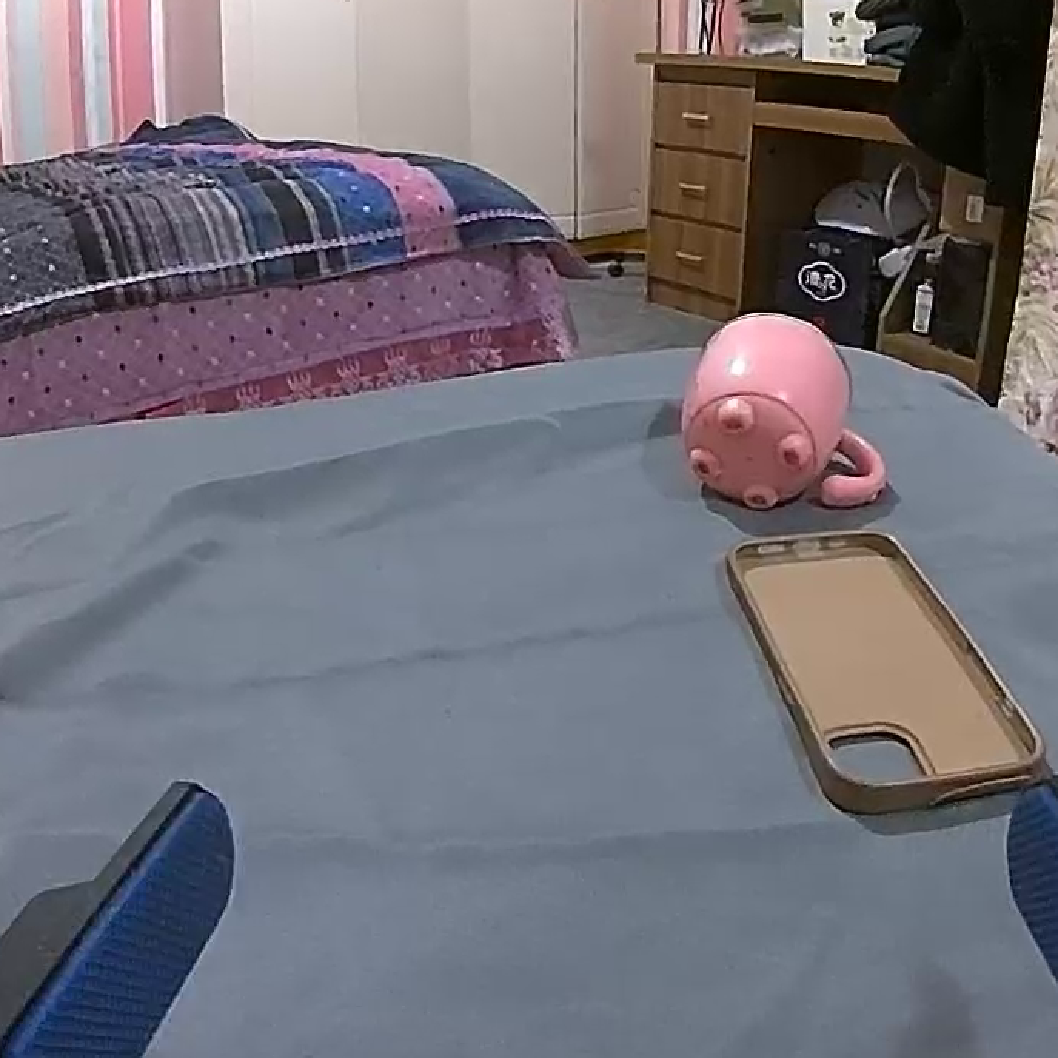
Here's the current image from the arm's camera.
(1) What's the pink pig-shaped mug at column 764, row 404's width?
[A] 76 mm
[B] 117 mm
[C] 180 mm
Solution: [A] 76 mm
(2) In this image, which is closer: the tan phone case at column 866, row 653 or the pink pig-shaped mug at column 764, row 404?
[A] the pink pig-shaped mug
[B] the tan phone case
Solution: [B] the tan phone case
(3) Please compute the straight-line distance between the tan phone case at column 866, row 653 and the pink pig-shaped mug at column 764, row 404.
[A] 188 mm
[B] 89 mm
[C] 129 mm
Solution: [C] 129 mm
